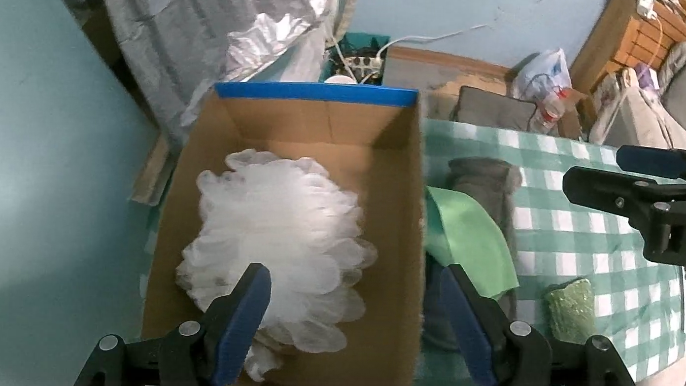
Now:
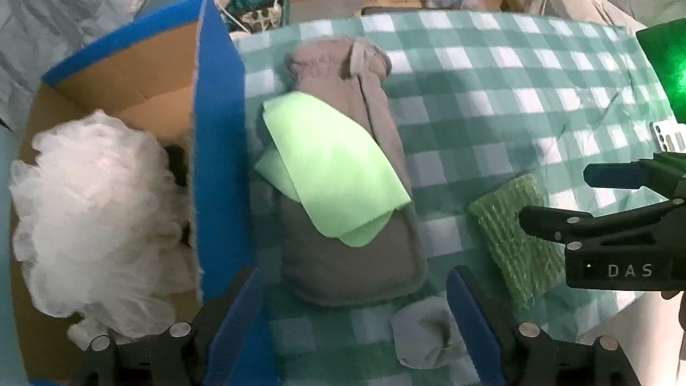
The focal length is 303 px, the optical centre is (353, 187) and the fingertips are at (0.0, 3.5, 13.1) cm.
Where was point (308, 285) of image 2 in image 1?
[439, 331]
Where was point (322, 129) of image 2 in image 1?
[477, 226]
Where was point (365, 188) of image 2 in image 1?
[495, 272]
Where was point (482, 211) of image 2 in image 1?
[553, 300]
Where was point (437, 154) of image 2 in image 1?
[533, 254]
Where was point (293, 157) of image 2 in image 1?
[455, 240]
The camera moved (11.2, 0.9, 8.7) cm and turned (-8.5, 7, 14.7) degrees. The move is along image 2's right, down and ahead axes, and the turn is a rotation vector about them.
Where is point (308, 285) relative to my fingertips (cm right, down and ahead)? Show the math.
Match in image 1: (439, 331)
Lens distortion: too large to triangulate
Depth by eye: about 20.8 cm
Right of the camera: about -3.2 cm
Down from the camera: about 7.0 cm
Offset = (right, down, depth) - fingertips = (-3.2, 7.0, 20.8) - (0.0, 3.5, 13.1) = (-3.2, 3.5, 7.7) cm
Would closing now pinch that exact spot? no
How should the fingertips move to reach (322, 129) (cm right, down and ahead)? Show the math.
Match in image 1: (477, 226)
Lens distortion: too large to triangulate
Depth by eye: about 21.0 cm
Right of the camera = (x - centre x) * depth / focal length = (322 - 353) * 21.0 / 303 = -2.1 cm
Down from the camera = (y - centre y) * depth / focal length = (129 - 187) * 21.0 / 303 = -4.0 cm
Offset = (right, down, depth) - fingertips = (-2.1, -4.0, 21.0) - (0.0, 3.5, 13.1) = (-2.1, -7.5, 7.9) cm
Would closing now pinch that exact spot? no
